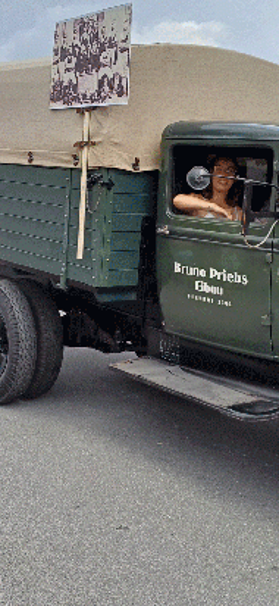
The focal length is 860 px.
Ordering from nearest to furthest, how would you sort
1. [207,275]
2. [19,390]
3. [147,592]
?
[147,592], [207,275], [19,390]

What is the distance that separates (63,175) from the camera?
566cm

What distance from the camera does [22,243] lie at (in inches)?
244

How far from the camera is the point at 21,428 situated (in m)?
5.82

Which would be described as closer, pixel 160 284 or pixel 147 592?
pixel 147 592

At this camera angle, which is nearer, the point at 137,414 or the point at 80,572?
the point at 80,572

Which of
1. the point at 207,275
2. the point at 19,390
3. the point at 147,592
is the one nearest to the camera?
the point at 147,592

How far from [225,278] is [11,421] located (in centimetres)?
196

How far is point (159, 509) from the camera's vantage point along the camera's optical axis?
179 inches

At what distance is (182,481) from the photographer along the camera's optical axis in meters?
4.98

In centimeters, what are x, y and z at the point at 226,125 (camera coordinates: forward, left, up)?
(492, -50, 102)

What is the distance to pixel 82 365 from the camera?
766cm

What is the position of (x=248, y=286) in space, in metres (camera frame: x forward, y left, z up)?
(4.79, -0.61, 0.09)

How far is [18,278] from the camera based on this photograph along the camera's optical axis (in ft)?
21.4

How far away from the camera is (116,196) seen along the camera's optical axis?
5300 millimetres

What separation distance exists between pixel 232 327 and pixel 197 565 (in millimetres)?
1465

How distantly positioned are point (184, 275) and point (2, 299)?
1618mm

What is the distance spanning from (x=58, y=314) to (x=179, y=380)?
1.45 meters

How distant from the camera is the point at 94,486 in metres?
4.84

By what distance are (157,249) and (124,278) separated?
0.93ft

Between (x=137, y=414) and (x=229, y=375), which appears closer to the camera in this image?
(x=229, y=375)

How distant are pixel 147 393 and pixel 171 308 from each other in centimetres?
160

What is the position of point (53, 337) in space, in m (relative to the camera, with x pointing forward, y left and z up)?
(6.19, 0.61, -0.25)
